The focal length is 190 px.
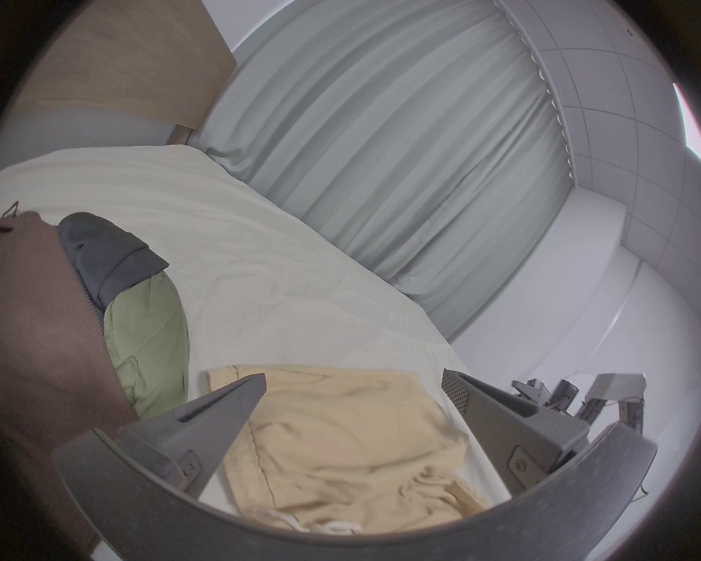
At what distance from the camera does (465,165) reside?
1.042m

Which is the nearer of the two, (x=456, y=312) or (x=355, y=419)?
(x=355, y=419)

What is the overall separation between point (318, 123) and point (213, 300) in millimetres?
1000

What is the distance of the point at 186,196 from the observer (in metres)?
0.345

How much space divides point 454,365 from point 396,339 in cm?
51.6

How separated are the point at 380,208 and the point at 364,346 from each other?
89.7cm

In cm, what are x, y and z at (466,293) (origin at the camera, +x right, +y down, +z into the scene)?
(110.6, 11.9, 163.7)

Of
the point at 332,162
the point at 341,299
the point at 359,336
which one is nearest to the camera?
the point at 359,336

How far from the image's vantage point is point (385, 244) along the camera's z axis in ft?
4.143

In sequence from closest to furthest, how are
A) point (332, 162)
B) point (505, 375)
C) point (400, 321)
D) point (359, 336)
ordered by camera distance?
point (359, 336)
point (400, 321)
point (332, 162)
point (505, 375)

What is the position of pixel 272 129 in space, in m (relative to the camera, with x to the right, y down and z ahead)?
(-0.387, -0.755, 0.745)

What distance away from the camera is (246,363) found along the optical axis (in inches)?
7.94

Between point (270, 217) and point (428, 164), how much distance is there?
96.7cm

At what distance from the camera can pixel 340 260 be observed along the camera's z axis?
0.908 meters

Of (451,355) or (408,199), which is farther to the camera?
(408,199)

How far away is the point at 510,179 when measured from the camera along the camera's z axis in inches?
43.80

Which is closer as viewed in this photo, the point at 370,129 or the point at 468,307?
the point at 370,129

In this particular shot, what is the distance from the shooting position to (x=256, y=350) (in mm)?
226

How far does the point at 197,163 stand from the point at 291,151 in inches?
18.31

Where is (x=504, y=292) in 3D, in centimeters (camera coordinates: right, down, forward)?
(167.9, 12.4, 171.5)

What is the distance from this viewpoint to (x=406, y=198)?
3.603 feet

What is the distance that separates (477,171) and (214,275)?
1.529 metres

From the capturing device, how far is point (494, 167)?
3.379ft
